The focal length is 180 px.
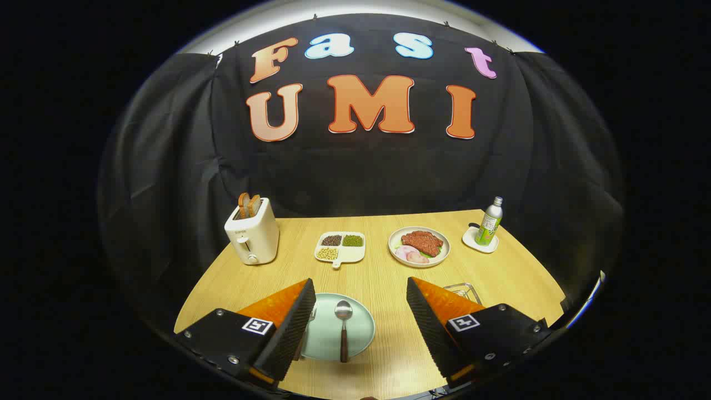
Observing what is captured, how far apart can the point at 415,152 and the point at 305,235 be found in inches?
23.41

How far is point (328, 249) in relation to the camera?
544mm

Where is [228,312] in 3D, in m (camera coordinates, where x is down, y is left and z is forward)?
(0.068, 0.075, 0.064)

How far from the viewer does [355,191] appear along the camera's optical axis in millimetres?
825

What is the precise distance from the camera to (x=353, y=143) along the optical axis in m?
0.714

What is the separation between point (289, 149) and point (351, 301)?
2.352ft

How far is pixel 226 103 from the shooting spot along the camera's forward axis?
0.584 m

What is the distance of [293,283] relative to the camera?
427 millimetres

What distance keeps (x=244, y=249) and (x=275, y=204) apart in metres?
0.471

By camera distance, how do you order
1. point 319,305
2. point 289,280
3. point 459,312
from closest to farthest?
1. point 459,312
2. point 319,305
3. point 289,280

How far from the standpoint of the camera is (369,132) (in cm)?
68.8

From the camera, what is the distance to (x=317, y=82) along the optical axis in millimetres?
558

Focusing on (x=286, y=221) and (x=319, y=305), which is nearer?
(x=319, y=305)

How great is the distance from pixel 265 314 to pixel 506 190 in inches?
45.29

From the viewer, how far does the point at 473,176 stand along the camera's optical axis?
2.517ft

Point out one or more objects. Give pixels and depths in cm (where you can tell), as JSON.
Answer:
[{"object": "pale green plate", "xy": [358, 332], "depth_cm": 28.8}, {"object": "bottle", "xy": [489, 221], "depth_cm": 45.7}, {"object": "wire cutlery holder", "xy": [464, 289]}, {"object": "fork", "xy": [308, 324]}, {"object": "white coaster", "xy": [487, 248], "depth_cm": 48.4}, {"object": "white toaster", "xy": [253, 233], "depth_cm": 43.4}]

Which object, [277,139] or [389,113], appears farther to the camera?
[277,139]

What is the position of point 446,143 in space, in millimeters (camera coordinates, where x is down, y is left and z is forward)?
(-327, -380, 696)
